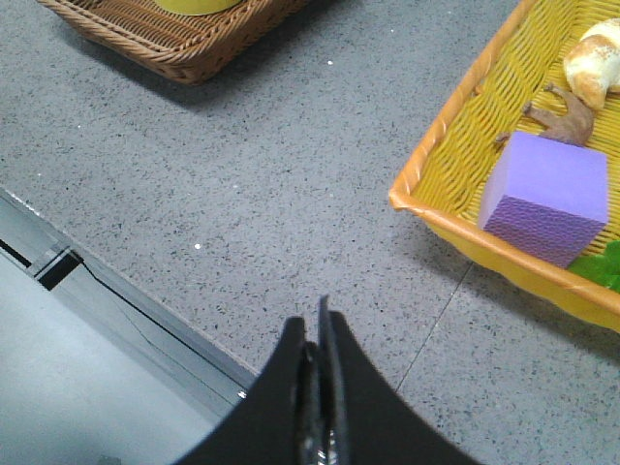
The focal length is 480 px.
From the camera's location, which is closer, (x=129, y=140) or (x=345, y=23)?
(x=129, y=140)

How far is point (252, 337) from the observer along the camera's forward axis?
0.323 m

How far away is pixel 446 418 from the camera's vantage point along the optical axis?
291 millimetres

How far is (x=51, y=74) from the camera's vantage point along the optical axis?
1.602ft

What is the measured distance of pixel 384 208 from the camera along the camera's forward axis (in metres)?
0.381

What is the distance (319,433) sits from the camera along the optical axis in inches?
3.88

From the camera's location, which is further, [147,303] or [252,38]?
[252,38]

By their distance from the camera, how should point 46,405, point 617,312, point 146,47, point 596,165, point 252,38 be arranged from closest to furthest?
point 617,312, point 596,165, point 146,47, point 252,38, point 46,405

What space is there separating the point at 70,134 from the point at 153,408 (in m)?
0.887

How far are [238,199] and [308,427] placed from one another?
1.042ft

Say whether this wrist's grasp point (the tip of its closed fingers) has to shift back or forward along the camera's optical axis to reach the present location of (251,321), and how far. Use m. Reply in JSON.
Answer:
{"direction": "forward", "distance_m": 0.213}

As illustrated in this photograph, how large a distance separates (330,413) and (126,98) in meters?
0.446

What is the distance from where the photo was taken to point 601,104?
16.00 inches

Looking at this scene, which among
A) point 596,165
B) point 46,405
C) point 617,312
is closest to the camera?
point 617,312

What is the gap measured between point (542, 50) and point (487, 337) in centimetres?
28.1

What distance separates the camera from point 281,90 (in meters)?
0.464

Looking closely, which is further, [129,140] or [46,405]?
[46,405]

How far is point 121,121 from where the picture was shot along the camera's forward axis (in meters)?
0.446

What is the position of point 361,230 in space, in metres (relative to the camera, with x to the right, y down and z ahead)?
(0.043, 0.007, 0.370)

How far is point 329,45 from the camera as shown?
1.650 ft

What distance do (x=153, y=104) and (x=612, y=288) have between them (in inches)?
15.94

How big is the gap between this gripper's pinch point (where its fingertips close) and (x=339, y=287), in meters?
0.228

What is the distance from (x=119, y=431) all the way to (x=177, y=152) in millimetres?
938

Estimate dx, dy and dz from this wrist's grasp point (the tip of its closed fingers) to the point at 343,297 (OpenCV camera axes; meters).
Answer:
(0.023, 0.022, 0.221)

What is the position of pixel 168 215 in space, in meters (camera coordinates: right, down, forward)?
(-0.111, -0.005, 0.383)

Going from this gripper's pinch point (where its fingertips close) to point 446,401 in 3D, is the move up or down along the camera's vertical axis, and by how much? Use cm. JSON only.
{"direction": "down", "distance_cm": 7.9}

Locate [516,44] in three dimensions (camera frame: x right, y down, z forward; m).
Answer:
(0.180, -0.152, 0.413)
